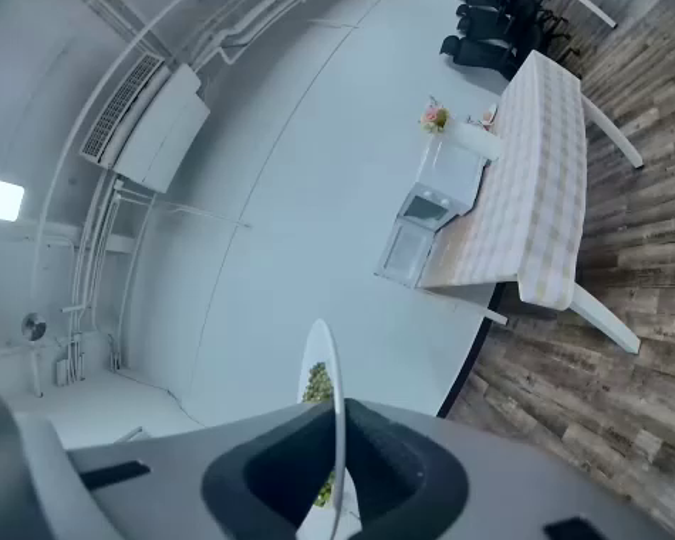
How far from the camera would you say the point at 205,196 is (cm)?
169.1 centimetres

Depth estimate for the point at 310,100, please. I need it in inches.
66.5 inches

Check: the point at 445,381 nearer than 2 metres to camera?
yep

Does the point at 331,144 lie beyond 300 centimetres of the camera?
nope

